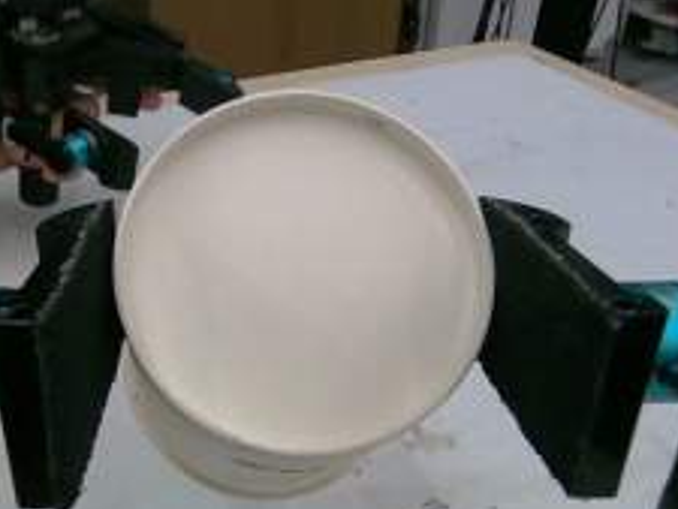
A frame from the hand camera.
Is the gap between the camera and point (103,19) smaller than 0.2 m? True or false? false
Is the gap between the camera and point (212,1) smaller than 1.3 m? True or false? false
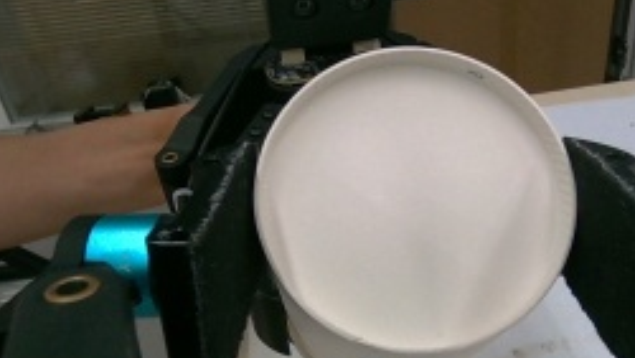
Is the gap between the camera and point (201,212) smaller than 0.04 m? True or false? false
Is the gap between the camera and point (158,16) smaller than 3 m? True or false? true
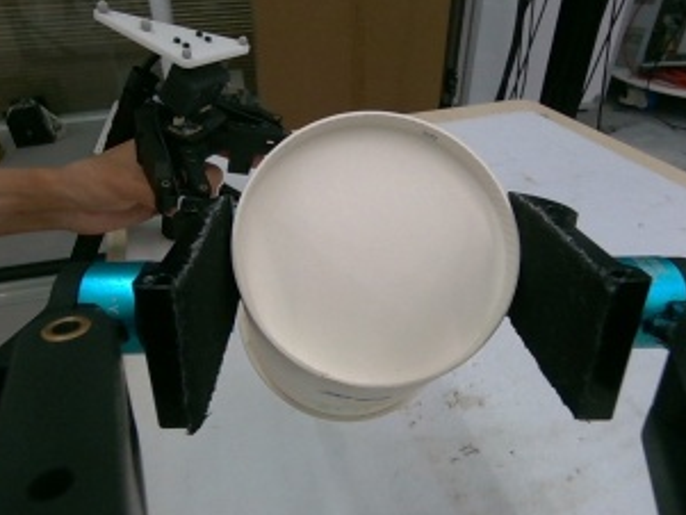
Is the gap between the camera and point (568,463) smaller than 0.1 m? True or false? false
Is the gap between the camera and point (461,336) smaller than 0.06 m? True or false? false
